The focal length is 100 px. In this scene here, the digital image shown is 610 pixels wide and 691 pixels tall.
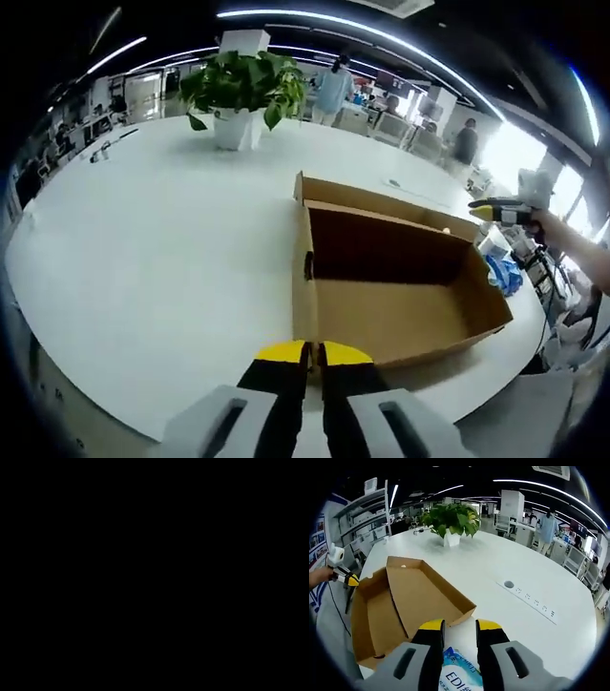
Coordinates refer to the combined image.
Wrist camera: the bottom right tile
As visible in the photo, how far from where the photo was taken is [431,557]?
1.675 feet

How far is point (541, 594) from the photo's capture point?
0.937ft

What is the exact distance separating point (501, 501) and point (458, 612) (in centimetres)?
567.2

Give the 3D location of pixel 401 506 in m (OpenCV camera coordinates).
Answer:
(-3.659, -4.442, 4.184)

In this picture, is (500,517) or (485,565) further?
(500,517)

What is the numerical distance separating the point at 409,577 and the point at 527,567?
53.8 centimetres

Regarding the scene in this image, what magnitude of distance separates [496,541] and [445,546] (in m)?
0.395

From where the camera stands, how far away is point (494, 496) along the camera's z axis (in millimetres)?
3942

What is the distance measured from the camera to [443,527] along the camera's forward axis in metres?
0.454

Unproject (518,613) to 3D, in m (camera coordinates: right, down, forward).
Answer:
(0.170, 0.109, 0.240)

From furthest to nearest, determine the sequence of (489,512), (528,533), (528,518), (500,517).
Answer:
(489,512) > (528,518) > (500,517) > (528,533)

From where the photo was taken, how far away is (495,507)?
4.353m

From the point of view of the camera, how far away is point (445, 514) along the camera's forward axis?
443 mm

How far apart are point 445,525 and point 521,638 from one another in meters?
0.557

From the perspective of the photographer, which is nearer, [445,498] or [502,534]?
[502,534]

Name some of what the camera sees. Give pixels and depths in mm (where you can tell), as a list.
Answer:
- power strip (530, 602): 267 mm
- blue-and-white soft pack (458, 675)

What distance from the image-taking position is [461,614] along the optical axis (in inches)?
9.37

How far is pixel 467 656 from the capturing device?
16.4cm
